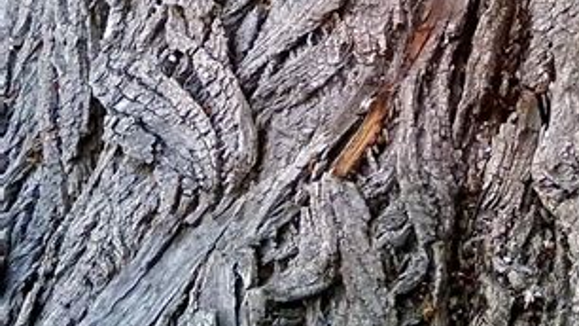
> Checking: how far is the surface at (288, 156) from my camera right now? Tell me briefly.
About 1071 millimeters from the camera.
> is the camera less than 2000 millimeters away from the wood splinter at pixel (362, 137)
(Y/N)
Y.
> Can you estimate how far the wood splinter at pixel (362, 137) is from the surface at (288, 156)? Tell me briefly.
I'd say 53 millimeters.
